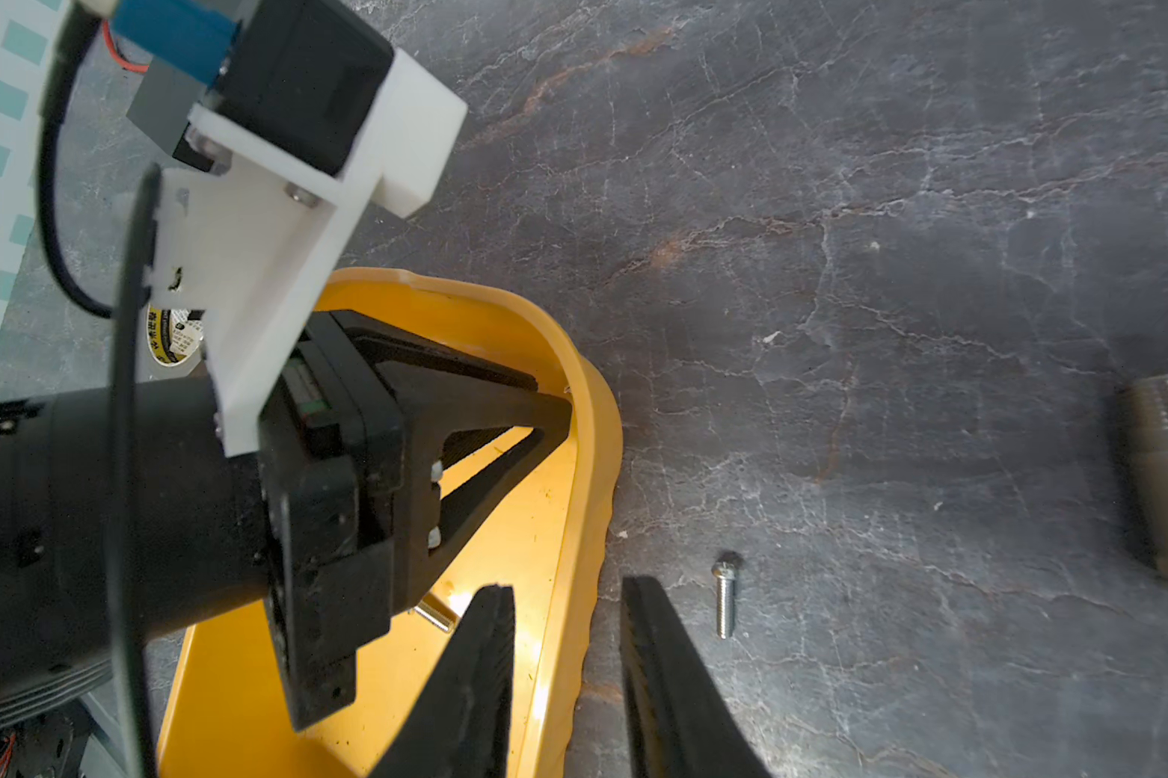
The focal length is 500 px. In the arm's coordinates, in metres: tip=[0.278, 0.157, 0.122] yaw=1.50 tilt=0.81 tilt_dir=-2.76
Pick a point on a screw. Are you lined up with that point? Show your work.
Screw: at (724, 570)
Going straight down, the gripper lands at: (692, 547)
Error right in the picture ≈ 0.012 m
Error up in the picture ≈ -0.006 m
Picture right, in the arm's axes = (cos(yaw), sin(yaw)) = (cos(1.50), sin(1.50)) = (0.071, 0.997)
Picture up, in the arm's axes = (-sin(yaw), cos(yaw)) = (-0.997, 0.071)
Move = error right × picture right + error up × picture up = 0.012 × (0.071, 0.997) + (-0.006) × (-0.997, 0.071) = (0.007, 0.012) m
Goal = tip + move = (0.278, 0.157) + (0.007, 0.012) = (0.285, 0.169) m
Length of the move = √(0.007² + 0.012²) = 0.014 m
Lined up (within 0.02 m)? 0.014 < 0.02, so yes
